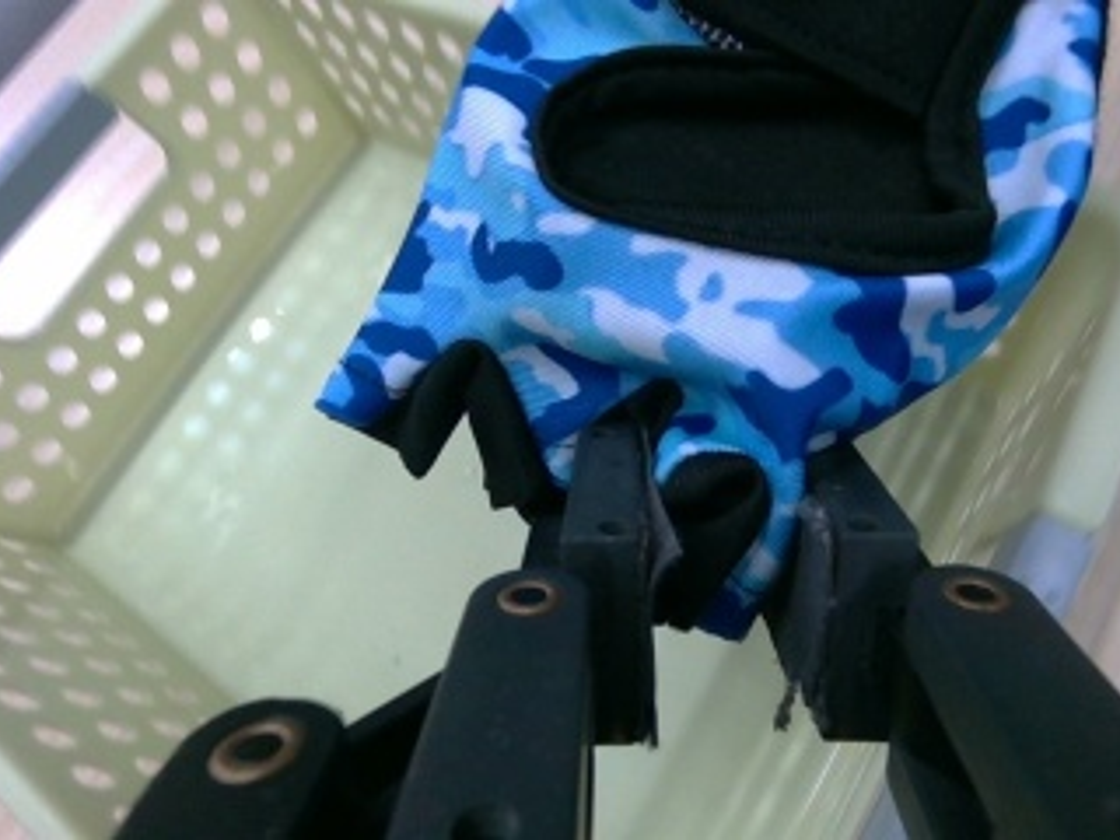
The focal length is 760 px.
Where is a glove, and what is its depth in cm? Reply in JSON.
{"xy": [750, 222], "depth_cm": 7.9}
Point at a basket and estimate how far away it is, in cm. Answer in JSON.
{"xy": [183, 558], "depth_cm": 25.8}
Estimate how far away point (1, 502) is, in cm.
25.3
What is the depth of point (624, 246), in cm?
8.1
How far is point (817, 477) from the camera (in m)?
0.088
